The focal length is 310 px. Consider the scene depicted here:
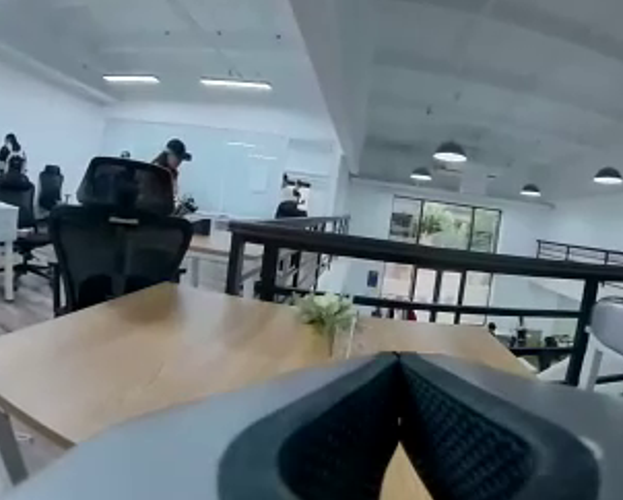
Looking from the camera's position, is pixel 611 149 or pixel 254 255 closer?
pixel 254 255

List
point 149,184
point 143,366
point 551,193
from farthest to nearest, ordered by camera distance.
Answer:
point 551,193
point 149,184
point 143,366

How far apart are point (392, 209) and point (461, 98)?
9.085ft

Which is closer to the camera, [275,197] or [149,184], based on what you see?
[149,184]

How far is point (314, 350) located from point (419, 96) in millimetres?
5527

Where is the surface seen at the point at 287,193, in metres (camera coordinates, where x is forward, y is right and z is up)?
(5.698, -0.447, 1.016)

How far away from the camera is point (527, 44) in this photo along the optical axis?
2856 mm

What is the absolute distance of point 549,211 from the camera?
5821 millimetres

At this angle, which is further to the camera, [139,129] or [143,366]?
[139,129]

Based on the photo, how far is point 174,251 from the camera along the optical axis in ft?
4.14

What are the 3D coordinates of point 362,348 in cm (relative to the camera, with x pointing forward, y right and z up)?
(82.5, 12.7, -26.5)

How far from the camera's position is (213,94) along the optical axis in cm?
550.8

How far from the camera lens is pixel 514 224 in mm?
6006

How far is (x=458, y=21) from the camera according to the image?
2.93m

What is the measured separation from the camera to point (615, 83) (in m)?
2.79

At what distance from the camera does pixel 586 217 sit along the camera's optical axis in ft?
16.79

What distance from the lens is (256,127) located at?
5561mm

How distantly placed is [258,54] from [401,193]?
12.986 feet

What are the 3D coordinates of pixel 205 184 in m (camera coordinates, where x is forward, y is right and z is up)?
(5.581, -1.909, 1.107)

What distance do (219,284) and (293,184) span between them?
9.816 ft

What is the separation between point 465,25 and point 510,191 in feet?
13.93

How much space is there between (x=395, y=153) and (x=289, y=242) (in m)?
5.99

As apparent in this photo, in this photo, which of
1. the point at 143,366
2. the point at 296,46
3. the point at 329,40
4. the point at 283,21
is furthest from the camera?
the point at 296,46
